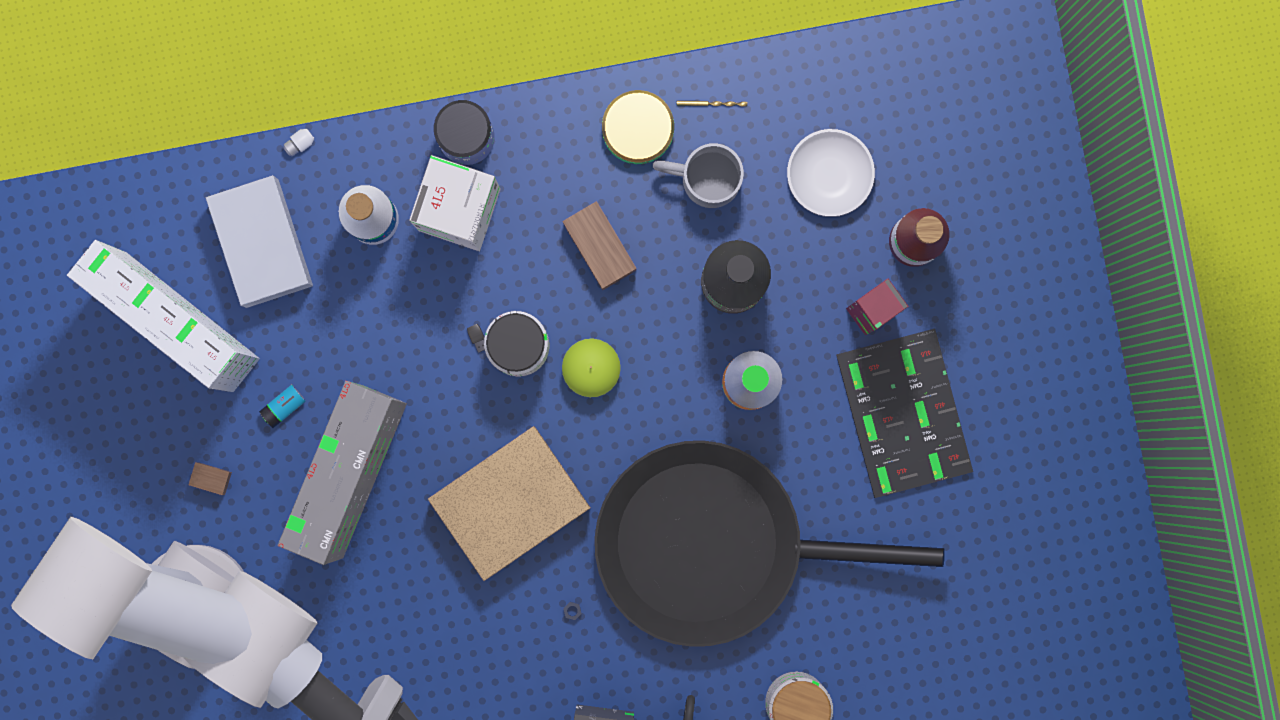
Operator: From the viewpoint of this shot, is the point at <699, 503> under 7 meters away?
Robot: yep
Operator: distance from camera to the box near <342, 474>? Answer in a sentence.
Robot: I'd say 4.15 meters.
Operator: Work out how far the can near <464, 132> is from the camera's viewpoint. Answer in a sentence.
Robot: That's 4.32 meters.
